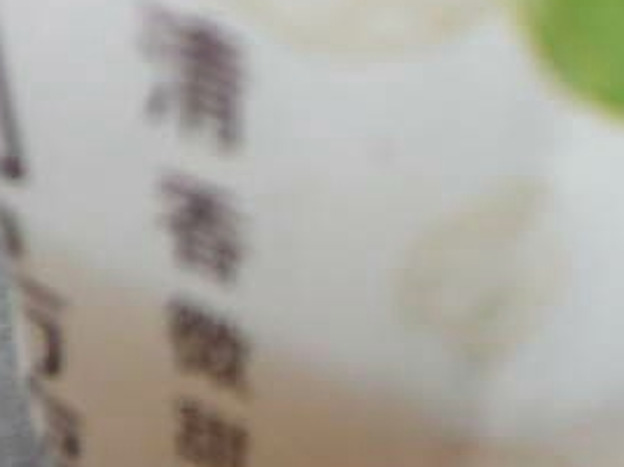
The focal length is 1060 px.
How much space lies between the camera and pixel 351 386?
50mm

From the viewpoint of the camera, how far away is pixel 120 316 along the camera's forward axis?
5.3 centimetres

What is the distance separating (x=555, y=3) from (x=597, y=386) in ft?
0.06

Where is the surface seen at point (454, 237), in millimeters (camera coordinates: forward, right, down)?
(45, 6, 0)

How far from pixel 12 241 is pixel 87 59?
0.01 m

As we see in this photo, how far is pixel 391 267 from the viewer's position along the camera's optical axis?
46 millimetres

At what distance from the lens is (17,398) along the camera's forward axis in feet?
0.80

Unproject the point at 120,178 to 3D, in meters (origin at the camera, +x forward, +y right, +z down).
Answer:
(0.048, -0.009, -0.002)

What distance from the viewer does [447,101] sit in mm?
43

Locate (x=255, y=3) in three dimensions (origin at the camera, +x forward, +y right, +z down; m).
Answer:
(0.043, -0.002, -0.009)

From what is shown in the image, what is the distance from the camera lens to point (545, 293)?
4.7 cm

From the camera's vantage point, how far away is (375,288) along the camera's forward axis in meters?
0.05

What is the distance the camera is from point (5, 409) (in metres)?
0.24

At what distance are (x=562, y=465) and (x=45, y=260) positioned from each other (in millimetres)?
28

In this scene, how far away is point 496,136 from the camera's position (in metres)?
0.04
